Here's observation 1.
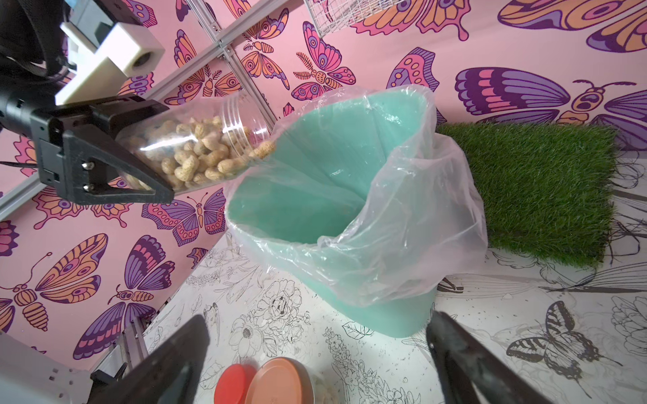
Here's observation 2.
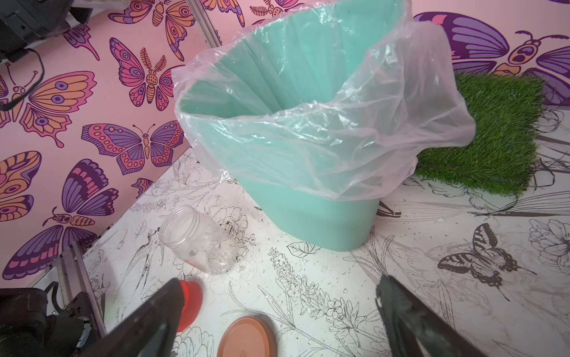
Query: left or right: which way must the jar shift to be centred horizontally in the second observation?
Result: right
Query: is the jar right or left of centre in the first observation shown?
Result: left
